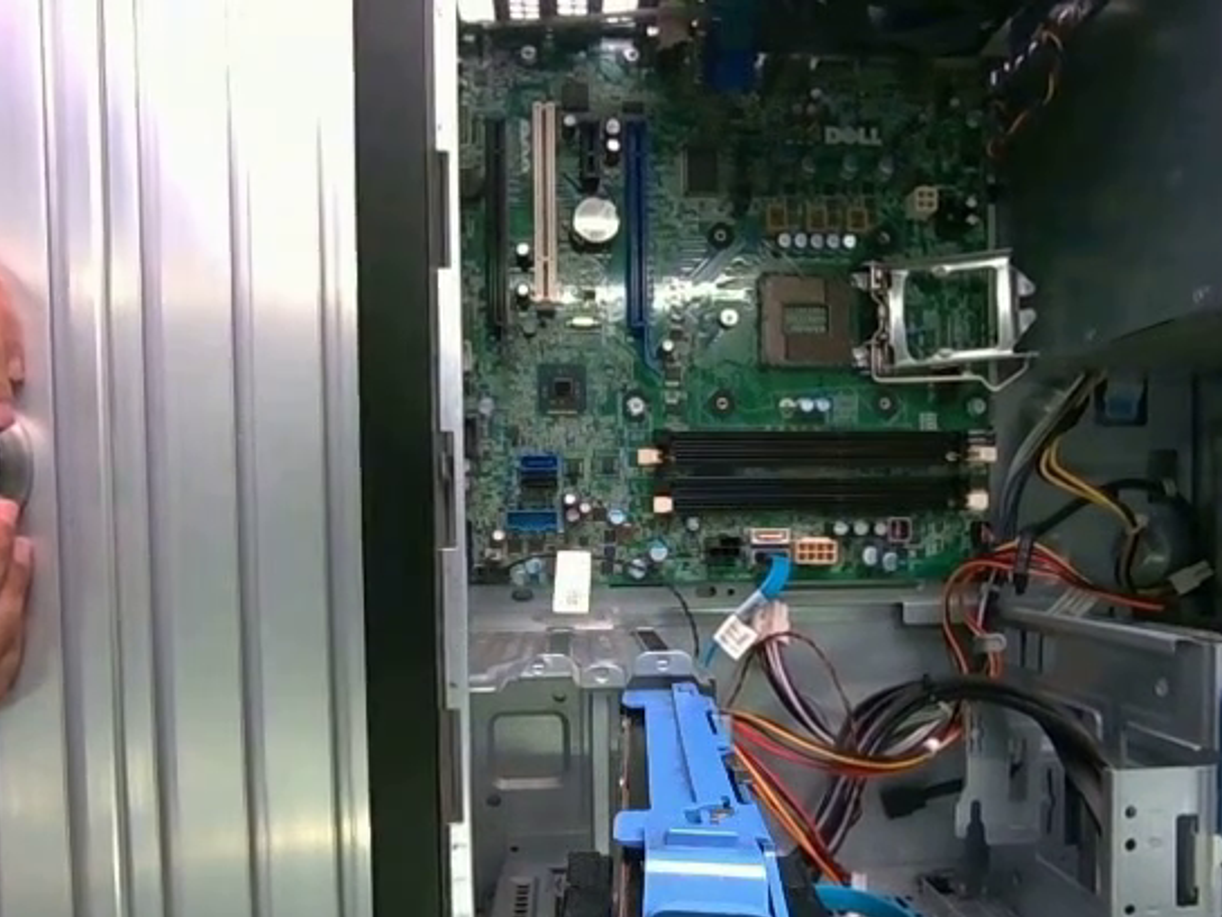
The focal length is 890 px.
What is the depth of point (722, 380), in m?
0.400
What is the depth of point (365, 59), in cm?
23.2
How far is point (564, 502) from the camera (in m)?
0.391
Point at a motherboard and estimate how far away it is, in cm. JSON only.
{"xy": [672, 219], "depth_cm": 39.7}
